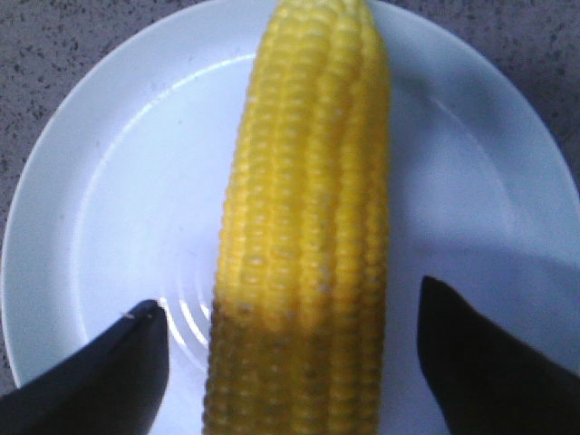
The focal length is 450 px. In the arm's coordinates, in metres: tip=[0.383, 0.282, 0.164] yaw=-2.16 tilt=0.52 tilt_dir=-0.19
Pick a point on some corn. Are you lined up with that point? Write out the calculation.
Corn: pixel (304, 227)
Going straight down, the gripper lands at: (298, 329)
Gap right in the picture ≈ 0.004 m
Gap up in the picture ≈ 0.026 m
Picture right, in the arm's axes = (cos(yaw), sin(yaw)) = (cos(-2.16), sin(-2.16)) = (-0.556, -0.831)
Picture up, in the arm's axes = (-sin(yaw), cos(yaw)) = (0.831, -0.556)
Move = gap right × picture right + gap up × picture up = 0.004 × (-0.556, -0.831) + 0.026 × (0.831, -0.556) = (0.019, -0.018) m
Target = tip + move = (0.383, 0.282) + (0.019, -0.018) = (0.402, 0.264) m
Distance to move = √(0.019² + (-0.018)²) = 0.026 m
Lined up (within 0.02 m)? 0.026 ≥ 0.02, so no
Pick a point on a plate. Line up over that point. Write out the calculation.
Plate: pixel (110, 208)
Going straight down, the gripper lands at: (298, 329)
Gap right in the picture ≈ -0.078 m
Gap up in the picture ≈ 0.039 m
Picture right, in the arm's axes = (cos(yaw), sin(yaw)) = (cos(-2.16), sin(-2.16)) = (-0.556, -0.831)
Picture up, in the arm's axes = (-sin(yaw), cos(yaw)) = (0.831, -0.556)
Move = gap right × picture right + gap up × picture up = -0.078 × (-0.556, -0.831) + 0.039 × (0.831, -0.556) = (0.076, 0.043) m
Target = tip + move = (0.383, 0.282) + (0.076, 0.043) = (0.459, 0.325) m
Distance to move = √(0.076² + 0.043²) = 0.087 m
Lined up to begin with (within 0.02 m)? 0.087 ≥ 0.02, so no
